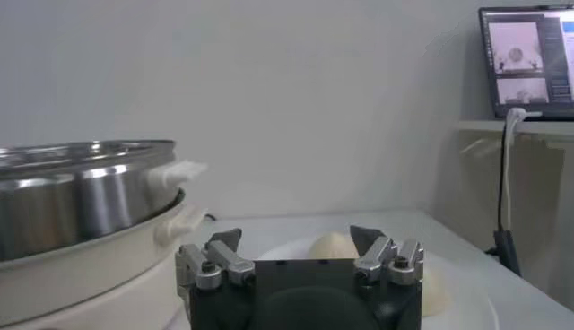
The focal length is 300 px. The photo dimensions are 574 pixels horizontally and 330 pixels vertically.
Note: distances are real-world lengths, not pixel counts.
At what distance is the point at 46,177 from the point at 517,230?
0.923 meters

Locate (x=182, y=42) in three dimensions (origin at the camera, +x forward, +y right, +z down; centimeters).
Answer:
(63.7, -23.1, -27.7)

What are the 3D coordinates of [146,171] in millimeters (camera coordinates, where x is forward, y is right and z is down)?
(309, -149, 2)

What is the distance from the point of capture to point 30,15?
2.000ft

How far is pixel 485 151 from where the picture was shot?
2.097ft

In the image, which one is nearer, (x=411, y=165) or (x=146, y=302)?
(x=146, y=302)

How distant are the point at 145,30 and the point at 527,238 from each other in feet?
3.344

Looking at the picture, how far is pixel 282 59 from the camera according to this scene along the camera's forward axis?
0.659 m

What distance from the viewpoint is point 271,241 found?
59.6 cm

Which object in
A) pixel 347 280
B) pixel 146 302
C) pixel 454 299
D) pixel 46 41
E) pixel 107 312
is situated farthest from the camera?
pixel 46 41

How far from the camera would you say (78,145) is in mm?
465

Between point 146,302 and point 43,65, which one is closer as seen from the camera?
point 146,302

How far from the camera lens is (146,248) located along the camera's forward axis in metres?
0.309

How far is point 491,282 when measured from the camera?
428 millimetres

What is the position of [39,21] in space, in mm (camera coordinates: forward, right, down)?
(613, -521, -310)

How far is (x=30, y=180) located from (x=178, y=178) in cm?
11.9

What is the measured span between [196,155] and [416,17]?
593mm

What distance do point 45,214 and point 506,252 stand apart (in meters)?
0.642

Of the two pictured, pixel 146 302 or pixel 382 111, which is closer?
pixel 146 302

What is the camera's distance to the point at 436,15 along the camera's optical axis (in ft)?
2.188

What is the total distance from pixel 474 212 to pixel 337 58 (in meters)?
0.525

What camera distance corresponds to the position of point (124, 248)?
0.287 meters

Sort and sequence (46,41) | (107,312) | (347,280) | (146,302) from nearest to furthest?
(347,280) → (107,312) → (146,302) → (46,41)
